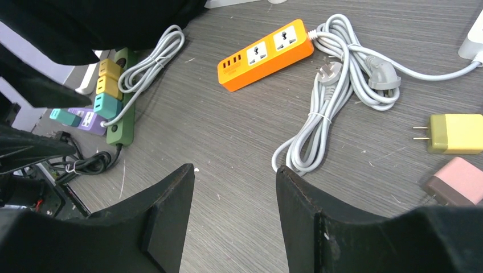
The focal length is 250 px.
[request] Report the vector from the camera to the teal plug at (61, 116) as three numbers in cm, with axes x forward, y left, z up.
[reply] 51.5, 37.4, 4.9
